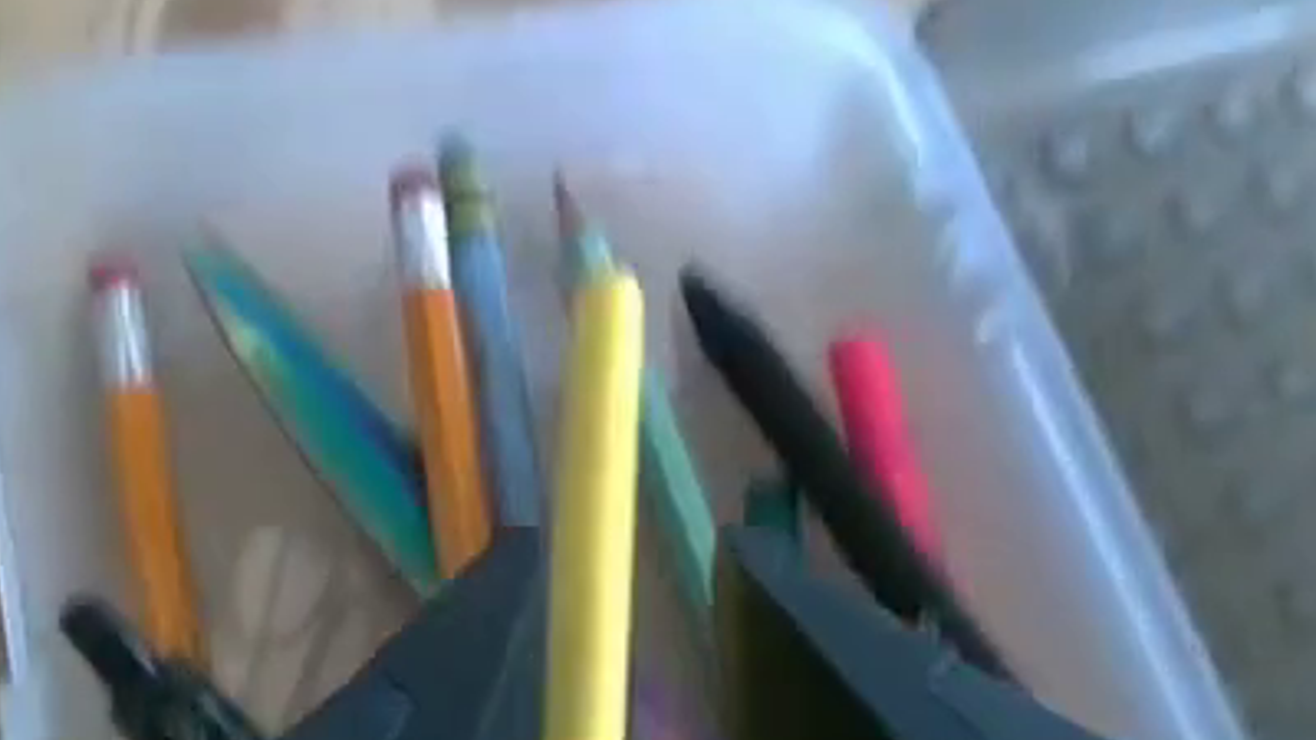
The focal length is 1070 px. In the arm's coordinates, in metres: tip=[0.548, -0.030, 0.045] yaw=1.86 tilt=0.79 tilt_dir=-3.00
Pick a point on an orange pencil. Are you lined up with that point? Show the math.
Orange pencil: pixel (159, 564)
Going straight down, the gripper lands at: (554, 644)
Error right in the picture ≈ -0.053 m
Error up in the picture ≈ 0.007 m
Picture right, in the arm's axes = (cos(yaw), sin(yaw)) = (cos(1.86), sin(1.86)) = (-0.285, 0.958)
Picture up, in the arm's axes = (-sin(yaw), cos(yaw)) = (-0.958, -0.285)
Move = error right · picture right + error up · picture up = -0.053 · (-0.285, 0.958) + 0.007 · (-0.958, -0.285) = (0.008, -0.053) m
Goal = tip + move = (0.548, -0.030) + (0.008, -0.053) = (0.556, -0.083) m
Length of the move = √(0.008² + (-0.053)²) = 0.054 m
Lined up (within 0.02 m)? 0.054 ≥ 0.02, so no
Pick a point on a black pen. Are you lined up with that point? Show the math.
Black pen: pixel (860, 524)
Going straight down, the gripper lands at: (554, 644)
Error right in the picture ≈ 0.042 m
Error up in the picture ≈ 0.017 m
Picture right, in the arm's axes = (cos(yaw), sin(yaw)) = (cos(1.86), sin(1.86)) = (-0.285, 0.958)
Picture up, in the arm's axes = (-sin(yaw), cos(yaw)) = (-0.958, -0.285)
Move = error right · picture right + error up · picture up = 0.042 · (-0.285, 0.958) + 0.017 · (-0.958, -0.285) = (-0.028, 0.035) m
Goal = tip + move = (0.548, -0.030) + (-0.028, 0.035) = (0.520, 0.005) m
Length of the move = √((-0.028)² + 0.035²) = 0.045 m
Lined up (within 0.02 m)? 0.045 ≥ 0.02, so no
